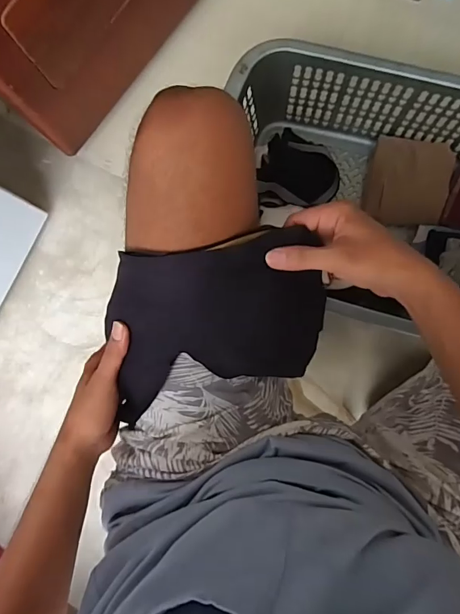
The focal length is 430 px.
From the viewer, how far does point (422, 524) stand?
386 mm

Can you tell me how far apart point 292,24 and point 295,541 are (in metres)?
1.178

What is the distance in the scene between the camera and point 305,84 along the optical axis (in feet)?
2.592

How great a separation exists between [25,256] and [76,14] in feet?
1.551

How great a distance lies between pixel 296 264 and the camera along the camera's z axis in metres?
0.396

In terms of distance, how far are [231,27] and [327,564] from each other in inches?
47.97

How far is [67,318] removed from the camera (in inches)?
36.59

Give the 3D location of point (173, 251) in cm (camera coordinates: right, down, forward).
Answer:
(-5.1, -4.9, 38.0)

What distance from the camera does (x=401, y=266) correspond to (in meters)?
0.375

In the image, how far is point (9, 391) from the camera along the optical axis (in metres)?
0.929

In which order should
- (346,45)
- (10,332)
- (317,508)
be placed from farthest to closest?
(346,45) > (10,332) > (317,508)

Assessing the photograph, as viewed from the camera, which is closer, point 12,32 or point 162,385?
point 162,385

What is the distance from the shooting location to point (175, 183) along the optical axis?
376 millimetres

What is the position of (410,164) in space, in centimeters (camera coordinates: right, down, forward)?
(34.7, -27.5, 84.4)

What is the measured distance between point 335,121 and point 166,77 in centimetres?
55.4

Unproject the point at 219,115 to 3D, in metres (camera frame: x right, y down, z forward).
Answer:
(-0.010, -0.169, 0.378)

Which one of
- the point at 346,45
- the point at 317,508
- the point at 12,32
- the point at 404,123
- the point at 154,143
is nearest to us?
the point at 317,508

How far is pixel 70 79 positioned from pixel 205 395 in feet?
2.092

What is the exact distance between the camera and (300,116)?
87.7 centimetres

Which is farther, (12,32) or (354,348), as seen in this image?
(354,348)

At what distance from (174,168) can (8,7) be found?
1.384ft

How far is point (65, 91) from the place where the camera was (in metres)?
0.747

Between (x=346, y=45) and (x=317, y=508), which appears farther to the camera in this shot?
(x=346, y=45)
